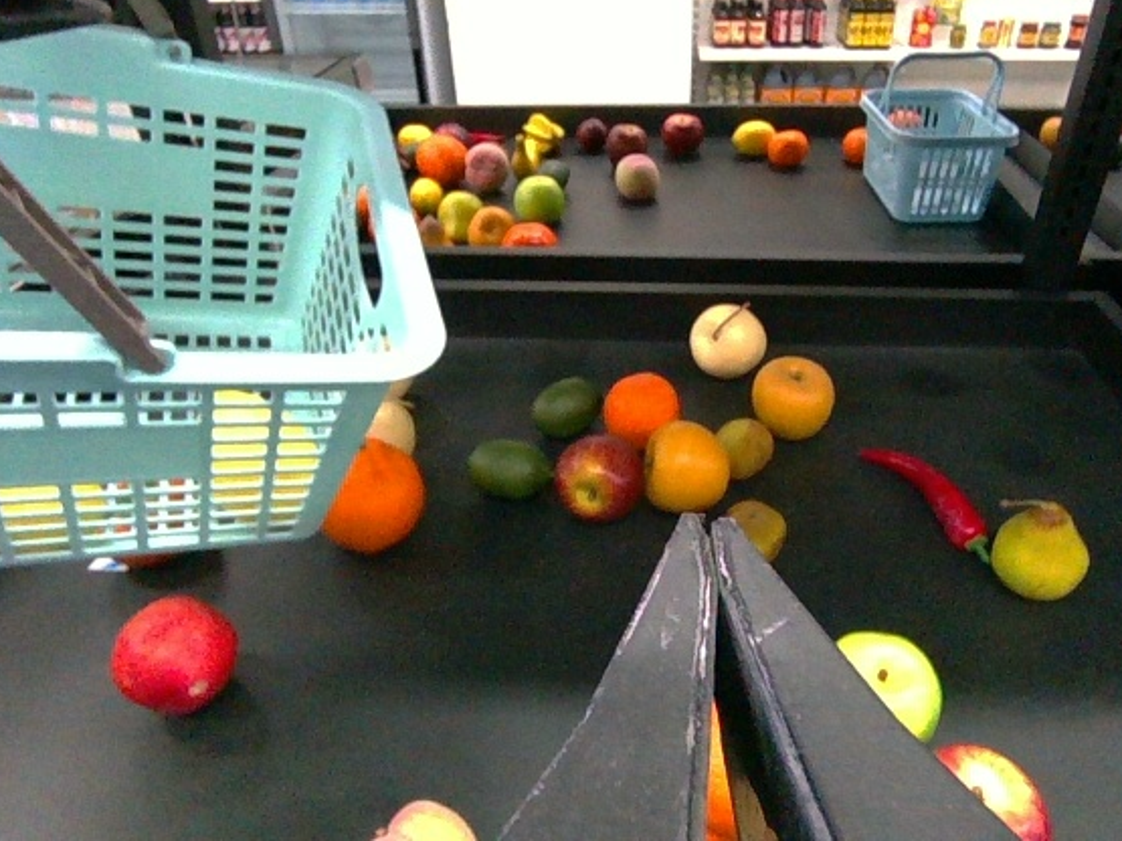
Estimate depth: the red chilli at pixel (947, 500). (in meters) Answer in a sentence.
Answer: Along the camera's viewing axis, the red chilli at pixel (947, 500) is 0.74 m out.
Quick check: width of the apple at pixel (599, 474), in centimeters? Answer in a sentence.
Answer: The true width of the apple at pixel (599, 474) is 8 cm.
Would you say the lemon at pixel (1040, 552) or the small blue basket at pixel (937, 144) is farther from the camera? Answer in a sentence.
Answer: Of the lemon at pixel (1040, 552) and the small blue basket at pixel (937, 144), the one farther from the camera is the small blue basket.
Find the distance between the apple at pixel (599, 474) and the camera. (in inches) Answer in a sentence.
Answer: The apple at pixel (599, 474) sits 28 in from the camera.
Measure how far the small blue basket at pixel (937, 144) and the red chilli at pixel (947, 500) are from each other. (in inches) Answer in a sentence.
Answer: The estimated distance from the red chilli at pixel (947, 500) to the small blue basket at pixel (937, 144) is 32 in.
